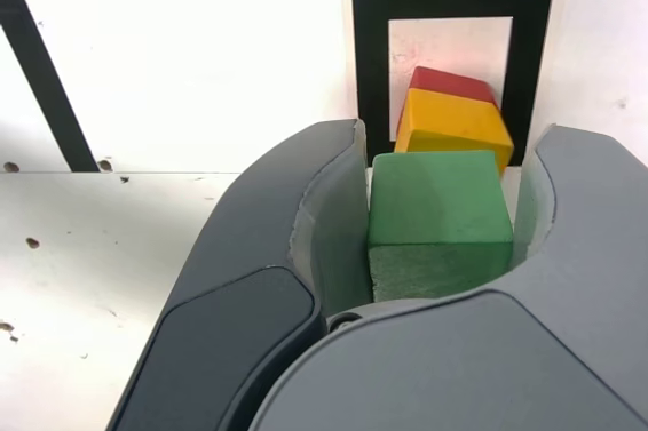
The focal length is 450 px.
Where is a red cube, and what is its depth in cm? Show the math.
Position in the image: (452, 85)
Endpoints: (412, 76), (494, 93)
Size in the image = sqrt((494 - 412)^2 + (93 - 76)^2) = 84 px
Physical size: about 4.4 cm
Distance from the camera = focal length * physical size / size in the image = 450 * 4.4 / 84 = 23.6 cm
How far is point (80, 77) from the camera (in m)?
0.252
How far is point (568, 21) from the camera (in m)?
0.221
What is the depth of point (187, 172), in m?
0.284
